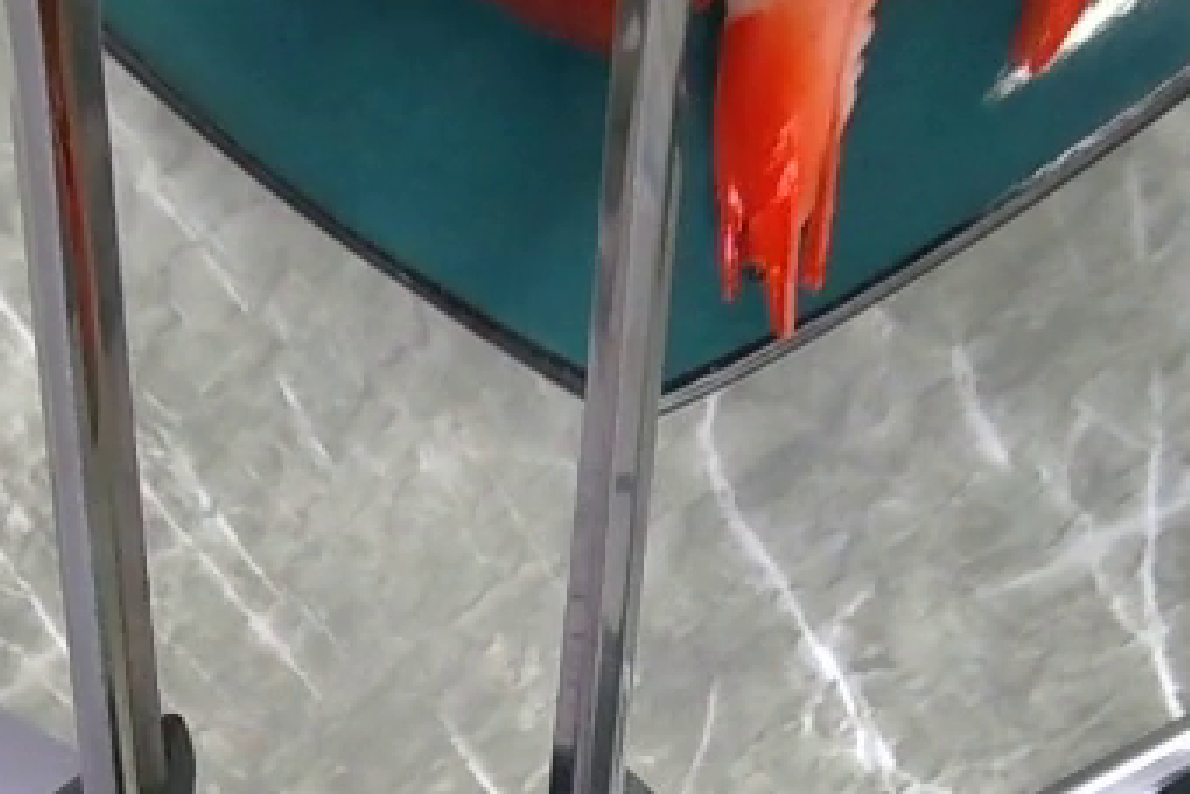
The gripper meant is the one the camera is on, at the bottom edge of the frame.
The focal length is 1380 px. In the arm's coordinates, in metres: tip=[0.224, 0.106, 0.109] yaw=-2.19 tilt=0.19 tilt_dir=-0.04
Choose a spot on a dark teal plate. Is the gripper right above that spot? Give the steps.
Dark teal plate: at (383, 99)
Going straight down, the gripper lands at: (468, 300)
Offset right in the picture ≈ -0.010 m
Offset up in the picture ≈ 0.042 m
Picture right, in the arm's axes = (cos(yaw), sin(yaw)) = (cos(-2.19), sin(-2.19)) = (-0.580, -0.814)
Picture up, in the arm's axes = (-sin(yaw), cos(yaw)) = (0.814, -0.580)
Move = offset right * picture right + offset up * picture up = -0.010 * (-0.580, -0.814) + 0.042 * (0.814, -0.580) = (0.040, -0.016) m
Goal = tip + move = (0.224, 0.106) + (0.040, -0.016) = (0.264, 0.090) m
Distance to move = sqrt(0.040^2 + (-0.016)^2) = 0.043 m
Lined up (within 0.02 m)? 0.043 >= 0.02, so no
